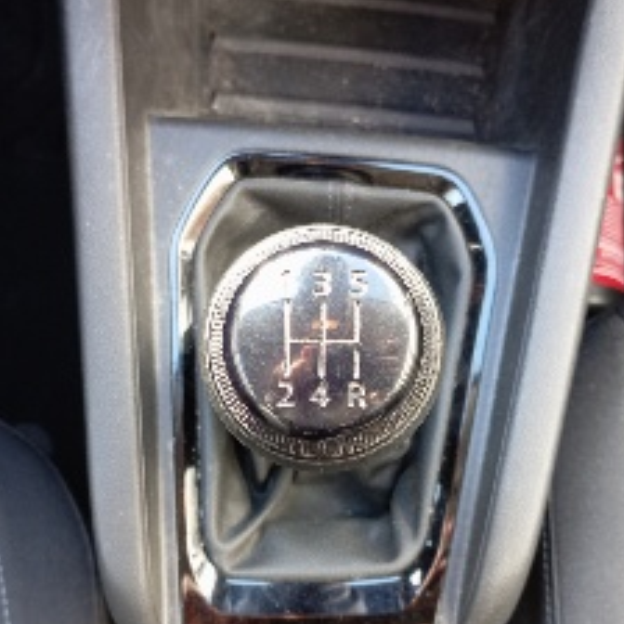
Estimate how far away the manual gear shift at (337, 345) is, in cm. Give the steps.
Edge pixels: (323, 223), (323, 467)
True size ≈ 6.6 cm
Size in pixels = 467 - 223 = 244 px
Focal length ≈ 930 px
Depth = focal length · true size / size in pixels = 930 · 6.6 / 244 = 25.2 cm
